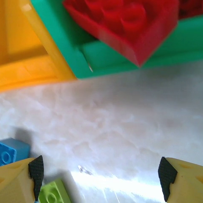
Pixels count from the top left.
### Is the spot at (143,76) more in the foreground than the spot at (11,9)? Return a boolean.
True

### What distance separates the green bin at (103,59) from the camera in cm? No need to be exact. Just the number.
12

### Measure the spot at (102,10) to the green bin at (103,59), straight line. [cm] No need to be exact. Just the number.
4

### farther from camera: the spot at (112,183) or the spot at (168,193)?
spot at (112,183)

